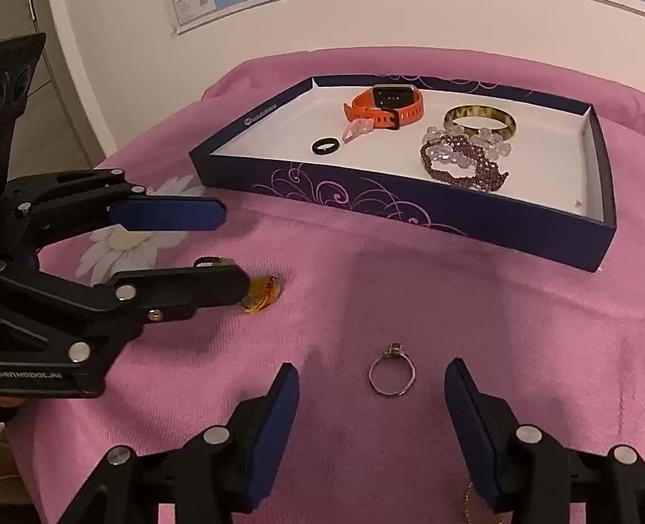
Q1. Given the pink flowered cloth near (535, 345) and the dark blue tray near (412, 210), return the one closer to the camera.
A1. the pink flowered cloth

Q2. checking depth order, point (235, 347) or point (314, 46) nearer the camera?
A2. point (235, 347)

Q3. Given 7.6 inches, is point (448, 490) nearer the camera than that?
A3. yes

Q4. distance camera point (108, 429)
Answer in inches.
A4. approximately 5.3 inches

Q5. How far away does point (220, 479) sit from the point where this was shot? Answer in inches.
A5. approximately 2.5 inches

Q6. How far is the pink flowered cloth near (535, 345) located from the dark blue tray near (412, 210)? Answer in inches.
A6. approximately 3.8 inches

